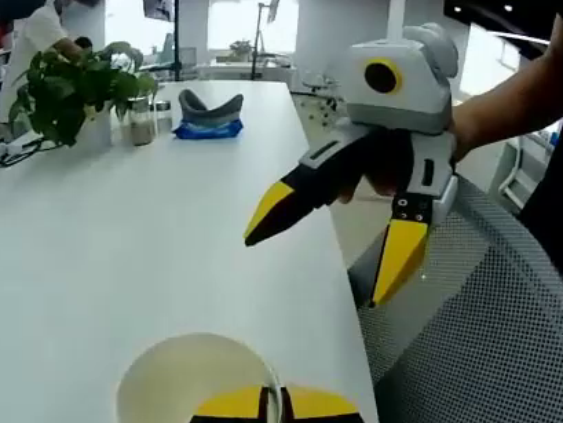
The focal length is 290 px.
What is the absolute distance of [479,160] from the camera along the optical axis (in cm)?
201.7

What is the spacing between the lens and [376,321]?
1.013 feet

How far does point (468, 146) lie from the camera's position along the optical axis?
23.3cm

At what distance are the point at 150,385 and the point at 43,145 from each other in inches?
39.50

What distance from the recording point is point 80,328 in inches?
9.38

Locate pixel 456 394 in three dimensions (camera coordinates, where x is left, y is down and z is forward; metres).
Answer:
(-0.159, 0.155, 0.186)

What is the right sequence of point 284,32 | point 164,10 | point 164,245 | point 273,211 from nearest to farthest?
point 273,211, point 164,245, point 164,10, point 284,32

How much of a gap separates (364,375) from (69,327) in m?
0.31

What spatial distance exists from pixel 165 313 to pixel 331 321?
0.17 m

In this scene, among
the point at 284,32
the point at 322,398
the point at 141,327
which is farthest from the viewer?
the point at 284,32

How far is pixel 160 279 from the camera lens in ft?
1.03

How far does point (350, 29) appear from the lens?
15.091ft

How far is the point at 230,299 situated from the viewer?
30.1cm

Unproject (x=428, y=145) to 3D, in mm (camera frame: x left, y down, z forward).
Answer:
(-102, -48, 182)

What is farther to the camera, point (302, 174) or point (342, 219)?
point (342, 219)

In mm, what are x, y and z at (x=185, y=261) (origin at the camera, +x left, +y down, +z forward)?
(120, 60, 346)

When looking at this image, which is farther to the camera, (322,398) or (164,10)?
(164,10)

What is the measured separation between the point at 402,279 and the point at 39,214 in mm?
578

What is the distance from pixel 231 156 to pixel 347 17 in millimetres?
5418

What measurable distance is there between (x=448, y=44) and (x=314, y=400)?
0.23 m

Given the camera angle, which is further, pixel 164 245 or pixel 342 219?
pixel 342 219

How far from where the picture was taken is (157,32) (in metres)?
4.32

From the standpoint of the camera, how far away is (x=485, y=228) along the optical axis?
0.23 metres
